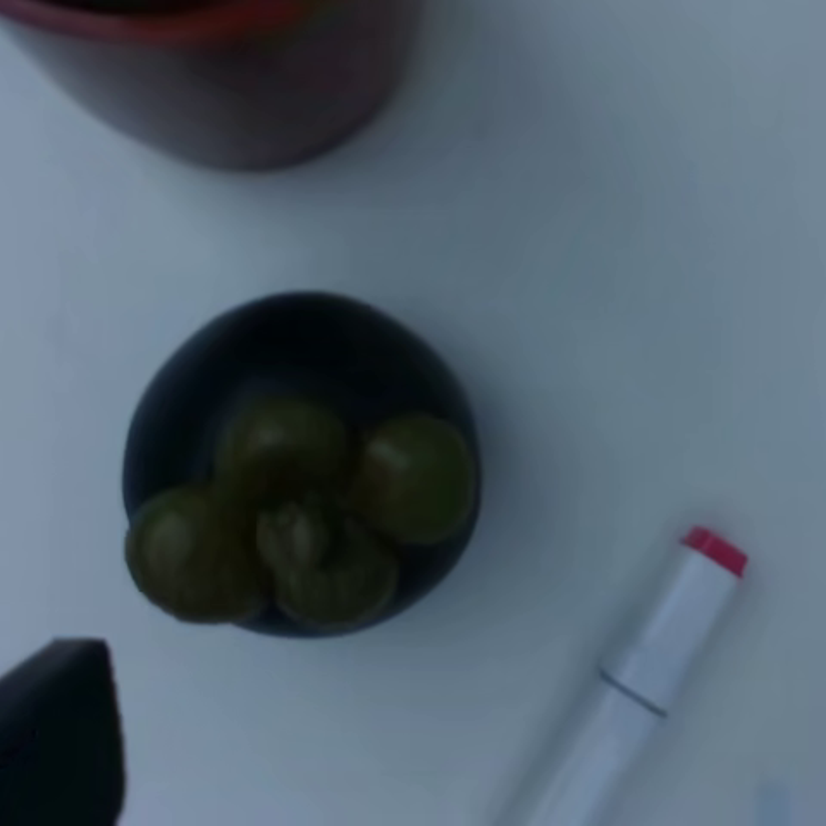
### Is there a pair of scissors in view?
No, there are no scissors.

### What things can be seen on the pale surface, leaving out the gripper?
A dark bowl of round greenish items, a reddish-brown container and a white marker with a red end.

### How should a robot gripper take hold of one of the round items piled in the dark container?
Close gently around a single one from above, without squeezing hard or knocking the others out.

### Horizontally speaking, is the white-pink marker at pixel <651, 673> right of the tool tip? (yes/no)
yes

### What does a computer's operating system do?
It manages the computer's hardware and lets other programs run on it.

